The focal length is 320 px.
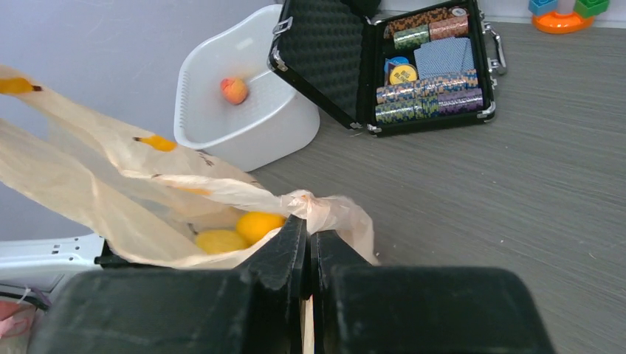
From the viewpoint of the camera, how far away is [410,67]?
2.024 ft

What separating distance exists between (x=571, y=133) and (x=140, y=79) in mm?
874

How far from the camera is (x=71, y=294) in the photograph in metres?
0.033

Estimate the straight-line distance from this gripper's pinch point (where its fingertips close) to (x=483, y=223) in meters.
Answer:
0.393

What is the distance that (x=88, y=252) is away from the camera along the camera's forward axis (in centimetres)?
51.2

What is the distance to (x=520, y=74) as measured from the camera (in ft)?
1.777

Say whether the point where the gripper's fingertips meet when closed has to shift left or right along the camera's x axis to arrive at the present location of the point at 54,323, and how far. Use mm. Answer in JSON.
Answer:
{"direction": "left", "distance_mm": 22}

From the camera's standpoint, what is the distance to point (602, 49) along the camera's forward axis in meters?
0.505

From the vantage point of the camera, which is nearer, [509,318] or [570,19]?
[509,318]

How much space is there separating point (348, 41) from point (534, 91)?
0.343 meters

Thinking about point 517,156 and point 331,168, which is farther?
point 331,168

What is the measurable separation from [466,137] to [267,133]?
339 mm

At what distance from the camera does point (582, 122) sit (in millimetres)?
464

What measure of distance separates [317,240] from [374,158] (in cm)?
49.4

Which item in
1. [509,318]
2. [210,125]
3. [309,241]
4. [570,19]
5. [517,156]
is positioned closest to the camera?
[509,318]

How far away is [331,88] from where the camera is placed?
0.543m

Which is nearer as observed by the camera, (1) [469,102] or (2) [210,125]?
(1) [469,102]

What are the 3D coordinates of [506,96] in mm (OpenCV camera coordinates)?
(322, -137, 533)

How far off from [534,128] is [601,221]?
6.31 inches

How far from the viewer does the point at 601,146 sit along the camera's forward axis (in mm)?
440

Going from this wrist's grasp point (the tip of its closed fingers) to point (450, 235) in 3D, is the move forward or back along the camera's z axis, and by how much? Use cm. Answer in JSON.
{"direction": "forward", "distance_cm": 31.5}

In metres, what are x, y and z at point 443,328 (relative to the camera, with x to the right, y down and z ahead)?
(0.012, 0.014, 0.030)

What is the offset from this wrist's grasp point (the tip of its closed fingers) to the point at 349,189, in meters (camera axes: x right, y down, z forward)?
(0.065, 0.004, 0.421)

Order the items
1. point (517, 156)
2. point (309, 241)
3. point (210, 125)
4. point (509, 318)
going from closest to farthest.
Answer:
point (509, 318) → point (309, 241) → point (517, 156) → point (210, 125)

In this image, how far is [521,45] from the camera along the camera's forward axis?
0.568m

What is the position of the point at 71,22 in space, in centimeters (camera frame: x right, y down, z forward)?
(-49.2, -31.4, 63.7)

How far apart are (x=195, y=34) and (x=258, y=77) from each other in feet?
0.661
